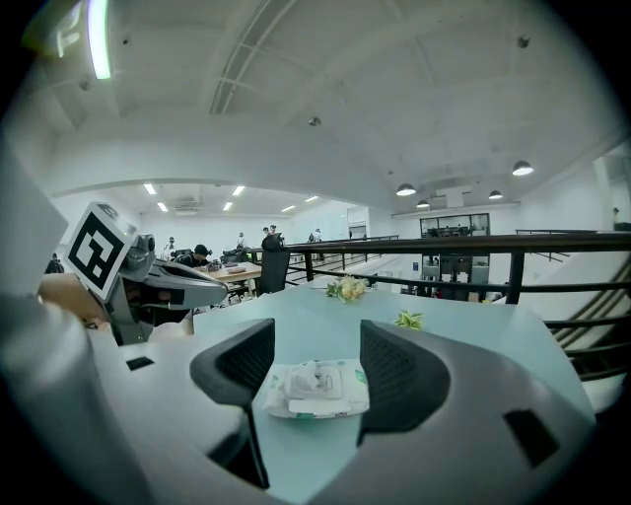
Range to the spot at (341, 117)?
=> 2.34 metres
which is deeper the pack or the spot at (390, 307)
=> the spot at (390, 307)
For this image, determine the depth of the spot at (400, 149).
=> 3.11 metres
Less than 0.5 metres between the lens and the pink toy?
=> not in frame
